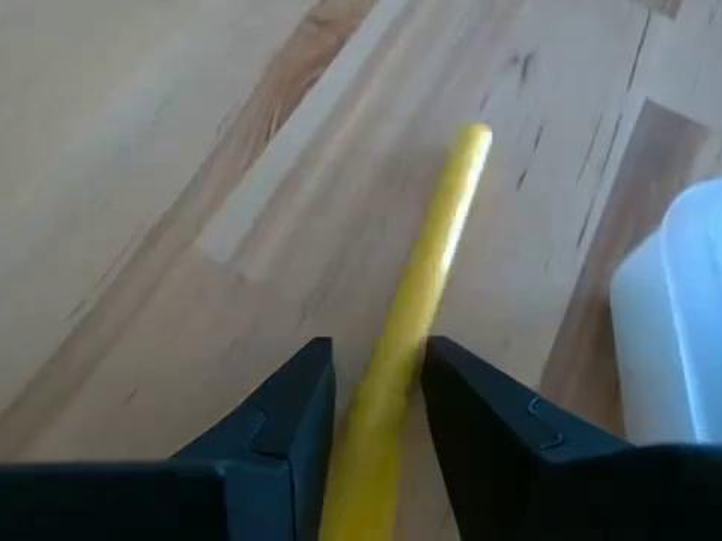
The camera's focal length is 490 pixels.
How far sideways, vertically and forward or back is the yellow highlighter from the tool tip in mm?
5 millimetres to the left, 18 millimetres down, 22 millimetres back.
